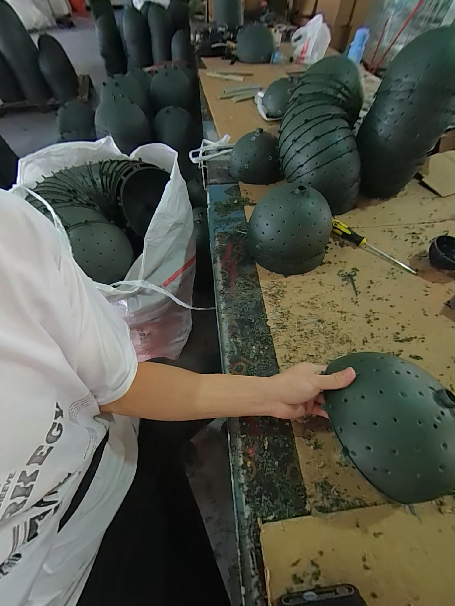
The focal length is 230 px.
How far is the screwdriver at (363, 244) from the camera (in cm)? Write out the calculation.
Edge pixels: (332, 220), (415, 275)
Actual span across the view ≈ 27.4 cm
Span in the image = √((415 - 332)² + (275 - 220)²) = 100 px
Depth = focal length × actual span / span in the image = 230 × 27.4 / 100 = 63.0 cm
